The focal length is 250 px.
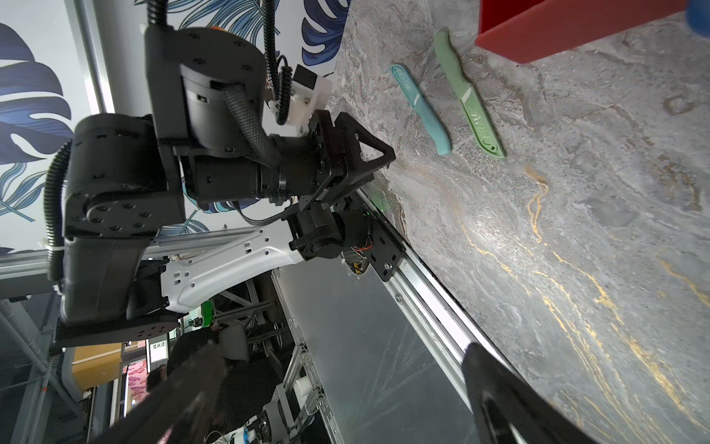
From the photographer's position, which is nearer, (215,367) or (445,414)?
(215,367)

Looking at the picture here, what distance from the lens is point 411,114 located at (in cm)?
36.4

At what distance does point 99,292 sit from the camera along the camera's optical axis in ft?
0.787

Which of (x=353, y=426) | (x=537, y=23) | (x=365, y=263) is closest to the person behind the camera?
(x=537, y=23)

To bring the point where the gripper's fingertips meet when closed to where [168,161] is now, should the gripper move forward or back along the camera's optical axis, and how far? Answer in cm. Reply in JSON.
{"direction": "forward", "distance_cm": 8.3}

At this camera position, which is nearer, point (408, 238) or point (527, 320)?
point (527, 320)

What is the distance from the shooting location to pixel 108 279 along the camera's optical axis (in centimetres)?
23.4

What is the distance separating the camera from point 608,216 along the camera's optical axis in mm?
205

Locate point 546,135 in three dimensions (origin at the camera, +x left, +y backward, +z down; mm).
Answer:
(-192, -235, -72)

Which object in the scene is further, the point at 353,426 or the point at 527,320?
the point at 353,426

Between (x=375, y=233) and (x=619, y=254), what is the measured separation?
0.938ft

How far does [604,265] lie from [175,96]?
1.147ft

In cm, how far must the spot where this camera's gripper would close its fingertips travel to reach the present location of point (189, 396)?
5.1

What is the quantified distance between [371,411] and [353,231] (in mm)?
347

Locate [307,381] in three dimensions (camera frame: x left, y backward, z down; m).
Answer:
(0.112, -0.747, 0.462)

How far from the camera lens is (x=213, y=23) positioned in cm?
42.0

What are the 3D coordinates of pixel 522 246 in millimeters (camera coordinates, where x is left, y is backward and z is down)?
(-186, -258, 29)

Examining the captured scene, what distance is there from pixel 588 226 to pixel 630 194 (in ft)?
0.114

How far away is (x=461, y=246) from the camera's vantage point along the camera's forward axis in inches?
12.35

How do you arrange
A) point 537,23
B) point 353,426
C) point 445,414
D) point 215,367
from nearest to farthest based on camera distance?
point 215,367 → point 537,23 → point 445,414 → point 353,426

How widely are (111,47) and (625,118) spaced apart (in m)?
0.625

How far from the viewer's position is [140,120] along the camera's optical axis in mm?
198

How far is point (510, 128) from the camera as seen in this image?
0.852 ft

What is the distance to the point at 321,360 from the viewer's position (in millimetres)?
665

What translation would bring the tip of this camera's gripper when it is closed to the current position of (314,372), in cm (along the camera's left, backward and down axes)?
(8.6, -61.3, 36.4)

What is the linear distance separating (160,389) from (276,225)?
1.022ft

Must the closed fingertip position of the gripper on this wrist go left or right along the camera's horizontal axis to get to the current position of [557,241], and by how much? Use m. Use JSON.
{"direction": "right", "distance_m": 0.201}
